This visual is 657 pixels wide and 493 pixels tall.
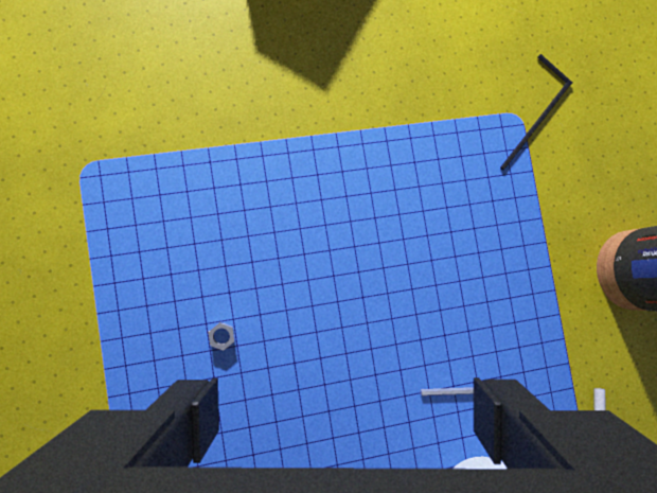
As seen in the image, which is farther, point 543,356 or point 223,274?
point 543,356

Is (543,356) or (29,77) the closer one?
(29,77)

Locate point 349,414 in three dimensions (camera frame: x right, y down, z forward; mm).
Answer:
(12, 94, 278)

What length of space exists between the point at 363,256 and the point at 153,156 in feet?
0.427

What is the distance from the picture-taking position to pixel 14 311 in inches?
10.17

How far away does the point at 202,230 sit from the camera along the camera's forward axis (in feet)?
0.903

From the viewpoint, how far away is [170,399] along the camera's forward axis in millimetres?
139

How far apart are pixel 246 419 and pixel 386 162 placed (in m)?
0.165

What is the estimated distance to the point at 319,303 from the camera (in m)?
0.281

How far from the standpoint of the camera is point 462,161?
30.1cm

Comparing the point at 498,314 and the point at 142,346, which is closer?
the point at 142,346

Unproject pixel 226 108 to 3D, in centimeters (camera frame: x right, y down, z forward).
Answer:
(-5.8, -7.8, 28.4)

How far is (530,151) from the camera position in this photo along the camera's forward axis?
1.012ft

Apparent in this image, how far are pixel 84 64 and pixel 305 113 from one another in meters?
0.125

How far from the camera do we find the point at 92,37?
276 millimetres

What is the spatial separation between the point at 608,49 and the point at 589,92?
0.109 feet

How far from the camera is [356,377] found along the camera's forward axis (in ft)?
0.920
